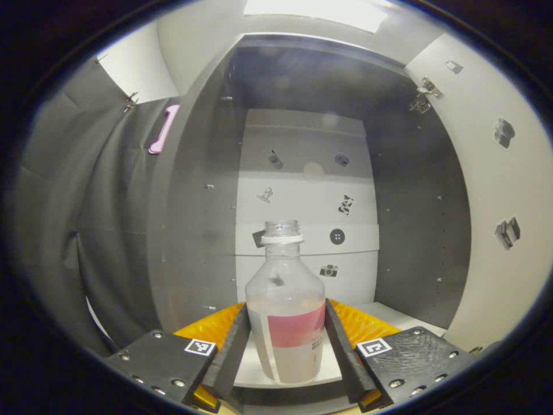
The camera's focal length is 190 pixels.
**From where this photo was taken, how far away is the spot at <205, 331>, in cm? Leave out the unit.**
8.6

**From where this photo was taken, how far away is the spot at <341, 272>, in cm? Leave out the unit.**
41.3

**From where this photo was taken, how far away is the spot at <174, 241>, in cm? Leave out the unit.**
12.8

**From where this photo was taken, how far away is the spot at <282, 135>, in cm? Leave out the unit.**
49.1

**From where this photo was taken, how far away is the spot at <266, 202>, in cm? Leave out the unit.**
44.3

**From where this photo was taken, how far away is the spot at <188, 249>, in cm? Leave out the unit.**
15.6

